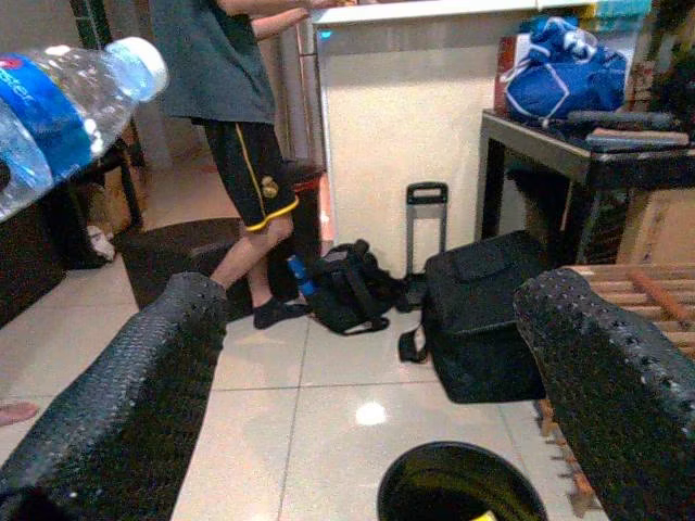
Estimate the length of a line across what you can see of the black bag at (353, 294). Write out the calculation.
Actual size: about 29.5 cm
Endpoints: (321, 258), (383, 328)
Size in pixels = sqrt((383 - 321)^2 + (328 - 258)^2) = 94 px
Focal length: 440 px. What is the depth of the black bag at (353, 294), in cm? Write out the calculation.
Distance = focal length * actual size / size in pixels = 440 * 29.5 / 94 = 138.1 cm
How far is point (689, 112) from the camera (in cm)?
94.6
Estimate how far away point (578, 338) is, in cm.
7.8
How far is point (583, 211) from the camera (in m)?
0.845
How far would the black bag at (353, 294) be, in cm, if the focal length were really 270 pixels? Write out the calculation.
Distance = focal length * actual size / size in pixels = 270 * 29.5 / 94 = 84.7 cm
